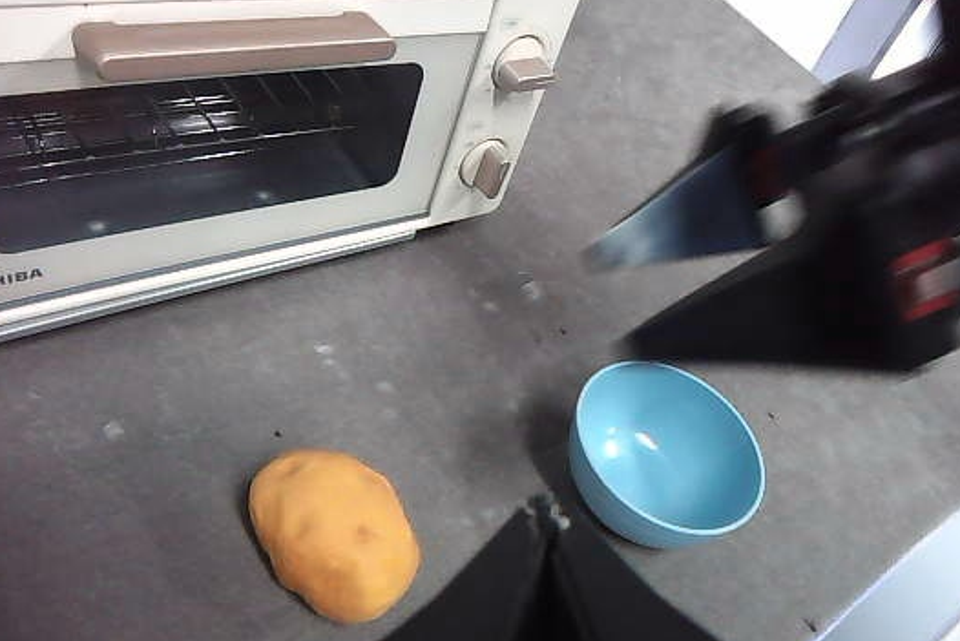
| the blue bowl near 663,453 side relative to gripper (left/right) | right |
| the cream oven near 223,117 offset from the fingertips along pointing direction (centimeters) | 32.4 |
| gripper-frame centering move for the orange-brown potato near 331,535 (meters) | left 0.099, down 0.138 |
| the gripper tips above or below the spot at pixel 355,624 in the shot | above |
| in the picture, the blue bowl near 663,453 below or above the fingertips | above |
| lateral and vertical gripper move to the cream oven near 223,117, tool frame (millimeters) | left 161, up 37 |
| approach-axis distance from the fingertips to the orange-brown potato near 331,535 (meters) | 0.220 |
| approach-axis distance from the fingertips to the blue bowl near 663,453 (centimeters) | 37.5 |
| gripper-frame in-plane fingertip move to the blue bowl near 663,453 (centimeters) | right 7.5, down 17.6 |
